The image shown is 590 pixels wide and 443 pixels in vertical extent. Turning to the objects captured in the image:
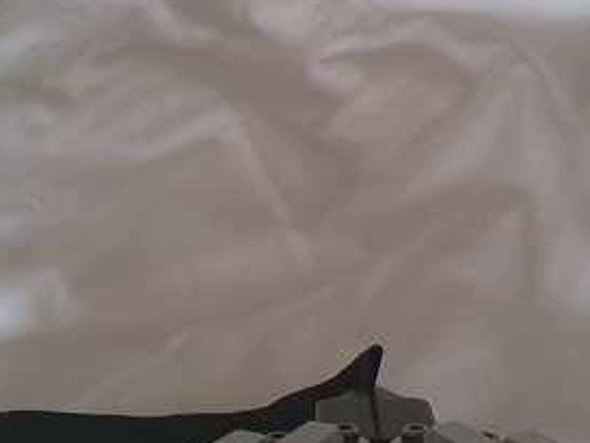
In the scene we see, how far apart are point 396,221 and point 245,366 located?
8.0cm

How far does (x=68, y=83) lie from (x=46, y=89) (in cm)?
1.4

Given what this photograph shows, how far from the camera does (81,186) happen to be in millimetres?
424

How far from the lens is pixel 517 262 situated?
0.897 feet

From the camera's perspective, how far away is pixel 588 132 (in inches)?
11.94

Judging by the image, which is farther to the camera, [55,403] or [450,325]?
[55,403]

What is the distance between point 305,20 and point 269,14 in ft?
0.122

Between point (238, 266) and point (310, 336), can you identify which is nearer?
point (310, 336)

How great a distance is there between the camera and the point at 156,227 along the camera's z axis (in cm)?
37.9

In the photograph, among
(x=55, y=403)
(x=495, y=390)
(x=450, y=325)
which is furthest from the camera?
(x=55, y=403)

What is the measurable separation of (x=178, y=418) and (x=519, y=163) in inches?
5.94

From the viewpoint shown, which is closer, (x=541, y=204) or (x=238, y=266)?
(x=541, y=204)

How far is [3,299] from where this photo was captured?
38.1 centimetres

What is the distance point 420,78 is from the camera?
1.234ft

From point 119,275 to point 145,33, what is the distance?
0.686ft

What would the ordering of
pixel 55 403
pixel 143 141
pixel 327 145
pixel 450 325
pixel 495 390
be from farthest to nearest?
pixel 143 141 > pixel 327 145 > pixel 55 403 > pixel 450 325 > pixel 495 390

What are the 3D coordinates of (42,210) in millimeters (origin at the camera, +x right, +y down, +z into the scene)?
(-124, -5, 421)

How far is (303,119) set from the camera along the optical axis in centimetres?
39.4

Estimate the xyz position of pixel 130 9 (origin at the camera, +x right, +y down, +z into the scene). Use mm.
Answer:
(-106, -138, 554)

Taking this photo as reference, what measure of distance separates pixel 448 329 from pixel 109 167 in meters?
0.225

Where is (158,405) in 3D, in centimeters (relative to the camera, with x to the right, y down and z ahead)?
(-4.6, 6.2, 28.9)

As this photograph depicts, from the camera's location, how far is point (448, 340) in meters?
0.258

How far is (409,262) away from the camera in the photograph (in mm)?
293
